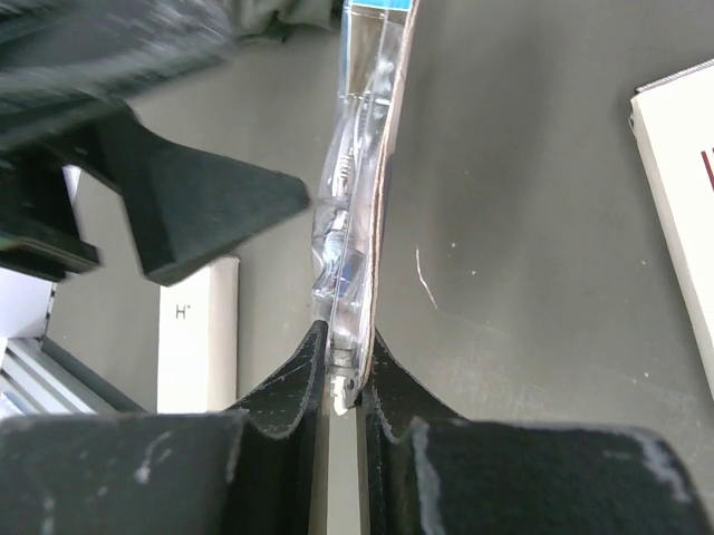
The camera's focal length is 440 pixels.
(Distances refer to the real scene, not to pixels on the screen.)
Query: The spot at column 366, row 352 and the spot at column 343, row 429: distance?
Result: Roughly 2 centimetres.
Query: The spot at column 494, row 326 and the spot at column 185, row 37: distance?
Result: Roughly 22 centimetres.
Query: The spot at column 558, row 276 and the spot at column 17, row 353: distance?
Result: Roughly 63 centimetres.
